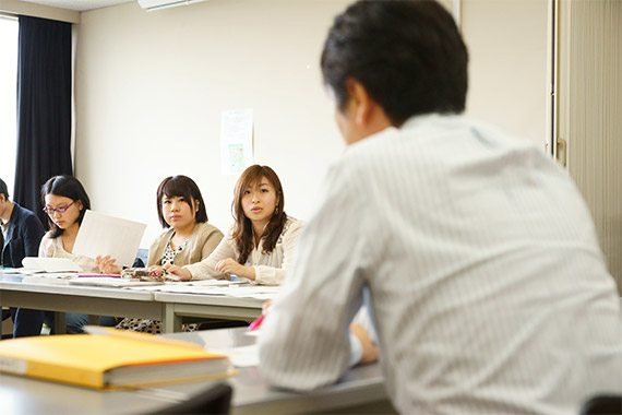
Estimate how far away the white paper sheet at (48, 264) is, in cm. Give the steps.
Endpoints: (22, 264), (79, 265)
Physical size ≈ 30.3 cm
Size in the image = √((79 − 22)² + (265 − 264)²) = 57 px
Focal length ≈ 720 px
Depth = focal length × physical size / size in the image = 720 × 30.3 / 57 = 382.7 cm
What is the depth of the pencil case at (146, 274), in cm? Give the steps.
Endpoints: (121, 275), (175, 275)
Physical size ≈ 25.3 cm
Size in the image = 175 − 121 = 54 px
Depth = focal length × physical size / size in the image = 720 × 25.3 / 54 = 337.3 cm
